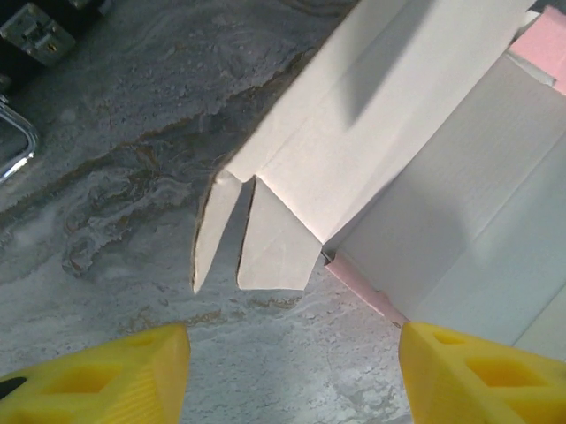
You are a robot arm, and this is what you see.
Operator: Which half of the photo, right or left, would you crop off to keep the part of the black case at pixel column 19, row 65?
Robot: right
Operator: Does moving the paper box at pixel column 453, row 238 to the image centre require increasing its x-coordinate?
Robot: no
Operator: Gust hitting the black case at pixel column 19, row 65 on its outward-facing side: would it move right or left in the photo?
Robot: right
